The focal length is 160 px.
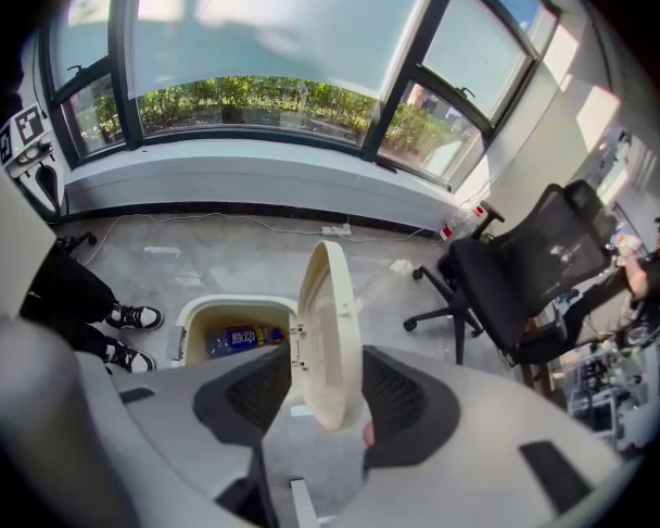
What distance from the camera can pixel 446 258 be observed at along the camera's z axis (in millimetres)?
1082

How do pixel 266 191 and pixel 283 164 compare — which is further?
pixel 266 191

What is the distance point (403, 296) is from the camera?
922mm

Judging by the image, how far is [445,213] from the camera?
1.143m

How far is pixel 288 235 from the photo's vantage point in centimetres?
95.3

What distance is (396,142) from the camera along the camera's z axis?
3.369 ft

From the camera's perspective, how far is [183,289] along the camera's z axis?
2.003 feet

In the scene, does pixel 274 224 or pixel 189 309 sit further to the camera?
pixel 274 224

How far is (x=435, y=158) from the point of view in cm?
113.2

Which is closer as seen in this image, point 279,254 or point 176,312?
point 176,312

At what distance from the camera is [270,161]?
708 millimetres

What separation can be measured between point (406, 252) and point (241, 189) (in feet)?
3.825

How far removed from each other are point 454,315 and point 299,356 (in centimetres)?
95.9

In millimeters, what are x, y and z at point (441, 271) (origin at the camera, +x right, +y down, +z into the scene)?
(864, 53, 1140)

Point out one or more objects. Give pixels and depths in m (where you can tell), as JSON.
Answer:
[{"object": "bin", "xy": [198, 314], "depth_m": 0.272}, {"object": "blue packet", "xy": [242, 337], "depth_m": 0.357}, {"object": "black office chair", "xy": [529, 265]}, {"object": "upright lid", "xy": [328, 331]}]

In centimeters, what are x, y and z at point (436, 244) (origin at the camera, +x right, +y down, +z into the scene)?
(96.7, -17.3, 133.6)

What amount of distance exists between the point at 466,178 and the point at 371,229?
39.56 inches

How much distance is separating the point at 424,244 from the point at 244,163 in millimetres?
1411
